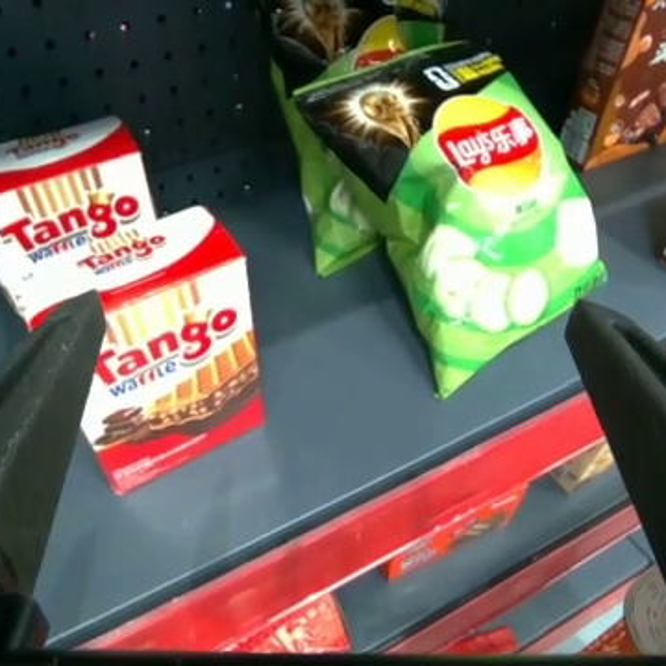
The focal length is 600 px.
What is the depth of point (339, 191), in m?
0.442
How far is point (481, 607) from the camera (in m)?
0.778
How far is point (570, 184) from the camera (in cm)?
37.8
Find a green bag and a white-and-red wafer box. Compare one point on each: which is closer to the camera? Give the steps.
Green bag: at (461, 182), depth ≈ 35.2 cm
White-and-red wafer box: at (174, 400), depth ≈ 31.4 cm
Depths: 31.4 < 35.2
Closer: white-and-red wafer box
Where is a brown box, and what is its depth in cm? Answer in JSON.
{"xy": [663, 37], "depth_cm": 46.3}
